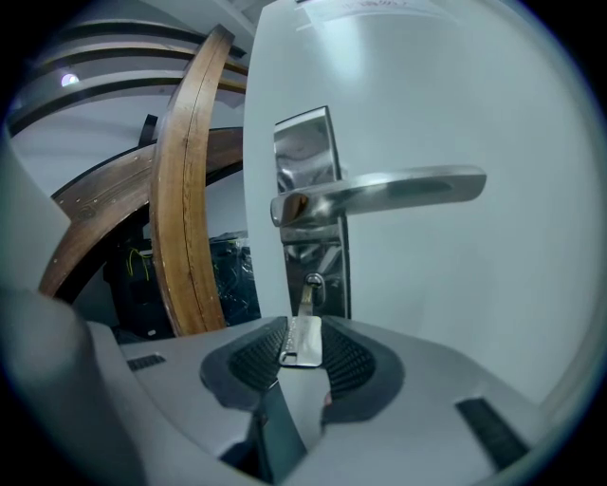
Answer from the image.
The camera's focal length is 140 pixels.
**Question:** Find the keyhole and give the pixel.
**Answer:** <312, 282>

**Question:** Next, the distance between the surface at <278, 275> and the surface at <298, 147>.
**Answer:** approximately 148mm

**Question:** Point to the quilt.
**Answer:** not visible

